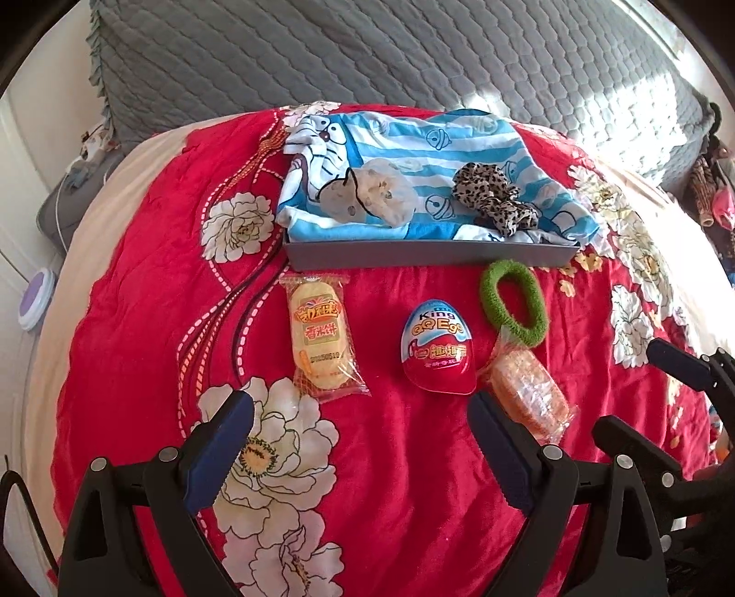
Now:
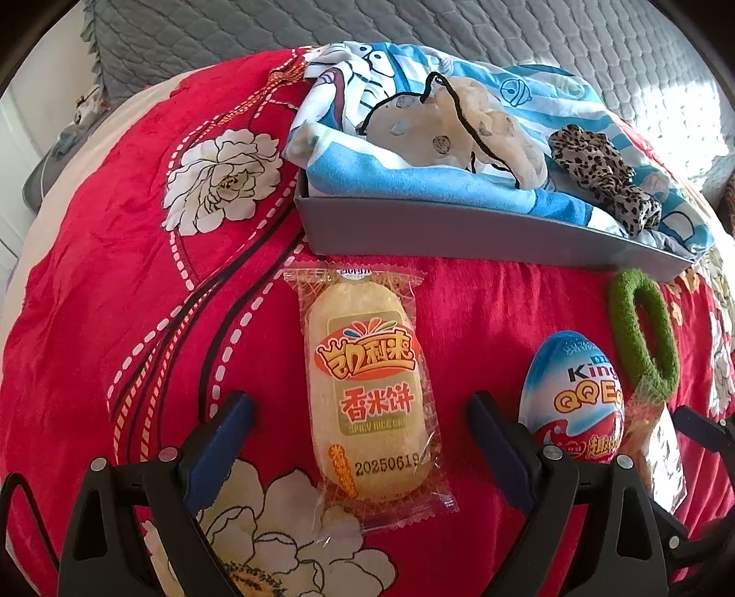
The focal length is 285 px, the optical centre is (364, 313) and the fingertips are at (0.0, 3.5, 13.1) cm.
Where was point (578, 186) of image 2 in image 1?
[468, 209]
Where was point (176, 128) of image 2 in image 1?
[196, 186]
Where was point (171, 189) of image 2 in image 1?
[205, 233]
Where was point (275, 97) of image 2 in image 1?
[265, 166]
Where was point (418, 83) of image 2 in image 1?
[363, 144]
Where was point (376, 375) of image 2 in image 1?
[320, 320]
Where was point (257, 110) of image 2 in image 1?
[254, 176]
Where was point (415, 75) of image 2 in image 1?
[362, 138]
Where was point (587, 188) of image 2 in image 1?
[474, 209]
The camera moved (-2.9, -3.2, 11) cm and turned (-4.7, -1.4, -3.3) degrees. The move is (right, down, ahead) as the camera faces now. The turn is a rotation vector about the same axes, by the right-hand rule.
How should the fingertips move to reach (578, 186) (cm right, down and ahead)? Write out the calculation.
In image 1: (468, 209)
Lens distortion: too large to triangulate
Estimated depth ≈ 15.4 cm
Right of the camera ≈ 16.3 cm
Down from the camera ≈ -9.7 cm
From the fingertips = (right, down, depth) - fingertips = (16.3, -9.7, 15.4) - (0.0, 3.5, 13.1) = (16.3, -13.2, 2.3) cm
Is that point where the fingertips would close? no
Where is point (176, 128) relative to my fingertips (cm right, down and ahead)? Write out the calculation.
In image 1: (196, 186)
Lens distortion: too large to triangulate
Estimated depth ≈ 17.0 cm
Right of the camera ≈ -16.7 cm
Down from the camera ≈ -16.4 cm
From the fingertips = (right, down, depth) - fingertips = (-16.7, -16.4, 17.0) - (0.0, 3.5, 13.1) = (-16.7, -19.9, 3.9) cm
Is that point where the fingertips would close? no
